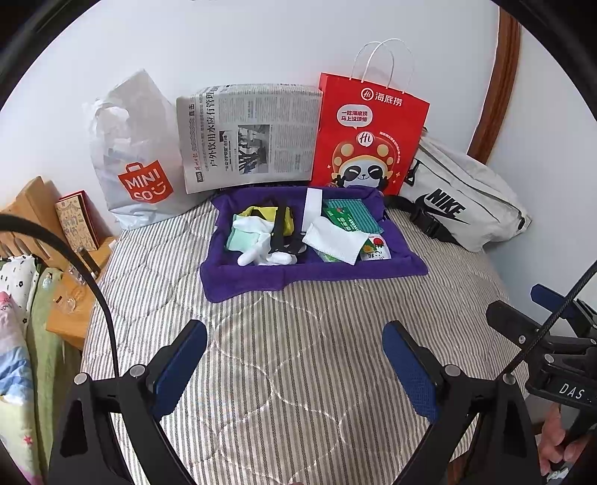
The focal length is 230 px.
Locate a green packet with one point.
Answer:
[343, 220]

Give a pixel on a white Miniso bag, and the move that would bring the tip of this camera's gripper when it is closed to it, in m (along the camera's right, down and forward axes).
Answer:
(134, 157), offset (-0.254, -0.196, 0.141)

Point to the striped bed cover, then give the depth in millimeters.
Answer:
(299, 373), 274 millimeters

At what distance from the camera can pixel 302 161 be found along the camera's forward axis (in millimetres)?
442

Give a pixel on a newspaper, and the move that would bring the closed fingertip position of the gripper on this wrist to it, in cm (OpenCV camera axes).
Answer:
(250,134), offset (-8.4, -27.0, 25.4)

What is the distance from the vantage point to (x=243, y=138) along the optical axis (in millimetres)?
388

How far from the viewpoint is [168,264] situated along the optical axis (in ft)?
1.198

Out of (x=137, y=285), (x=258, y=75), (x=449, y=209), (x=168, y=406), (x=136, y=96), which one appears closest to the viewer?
(x=168, y=406)

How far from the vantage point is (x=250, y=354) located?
28.5 centimetres

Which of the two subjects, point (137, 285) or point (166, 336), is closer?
point (166, 336)

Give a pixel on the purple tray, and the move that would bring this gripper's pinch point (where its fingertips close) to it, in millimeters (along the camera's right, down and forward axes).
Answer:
(310, 272), offset (24, -13, 221)

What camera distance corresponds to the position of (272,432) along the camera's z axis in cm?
22.0

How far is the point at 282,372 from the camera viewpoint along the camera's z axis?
273mm

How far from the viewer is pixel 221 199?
42.7cm

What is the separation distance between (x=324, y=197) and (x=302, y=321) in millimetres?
281

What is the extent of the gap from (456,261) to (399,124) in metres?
0.329

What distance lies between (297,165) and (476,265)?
0.485 m

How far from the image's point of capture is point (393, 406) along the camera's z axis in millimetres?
245

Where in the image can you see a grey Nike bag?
(463, 194)

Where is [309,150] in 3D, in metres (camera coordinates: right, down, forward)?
(0.029, -0.219, 0.425)

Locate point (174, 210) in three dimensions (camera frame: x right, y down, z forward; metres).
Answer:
(-0.252, -0.101, 0.423)

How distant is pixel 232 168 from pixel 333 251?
0.257m

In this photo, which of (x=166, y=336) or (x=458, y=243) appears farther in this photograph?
(x=458, y=243)
